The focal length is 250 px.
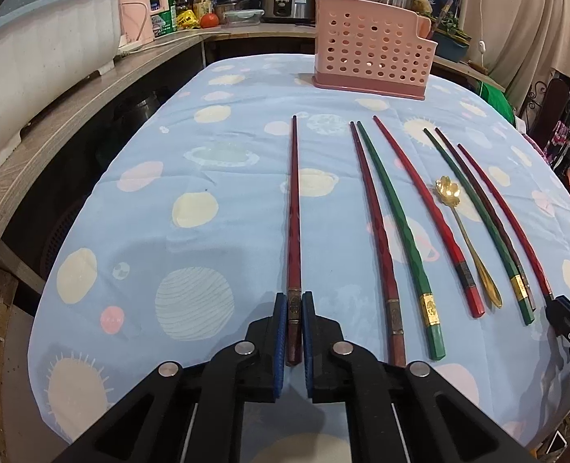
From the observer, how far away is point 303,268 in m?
0.144

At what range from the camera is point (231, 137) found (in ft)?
0.752

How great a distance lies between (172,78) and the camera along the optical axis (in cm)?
55.3

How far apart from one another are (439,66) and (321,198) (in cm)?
91.4

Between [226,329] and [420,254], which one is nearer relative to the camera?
[226,329]

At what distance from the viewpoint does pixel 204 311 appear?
4.98 inches

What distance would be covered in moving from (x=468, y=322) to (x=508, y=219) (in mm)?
130

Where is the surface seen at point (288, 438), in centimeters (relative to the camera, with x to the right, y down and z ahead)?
(0.1, 9.6, 8.7)

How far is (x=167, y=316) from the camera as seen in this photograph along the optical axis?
0.124 m

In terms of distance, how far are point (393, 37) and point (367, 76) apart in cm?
7.6

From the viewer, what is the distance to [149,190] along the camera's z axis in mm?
186

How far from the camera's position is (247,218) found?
166 mm

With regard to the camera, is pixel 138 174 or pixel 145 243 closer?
pixel 145 243

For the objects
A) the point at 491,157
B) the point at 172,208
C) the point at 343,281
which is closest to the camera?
the point at 343,281

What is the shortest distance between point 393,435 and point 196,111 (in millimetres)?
336

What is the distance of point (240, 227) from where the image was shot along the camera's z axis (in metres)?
0.162

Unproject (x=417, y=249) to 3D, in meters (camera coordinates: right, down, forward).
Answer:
(0.087, 0.012, 0.147)
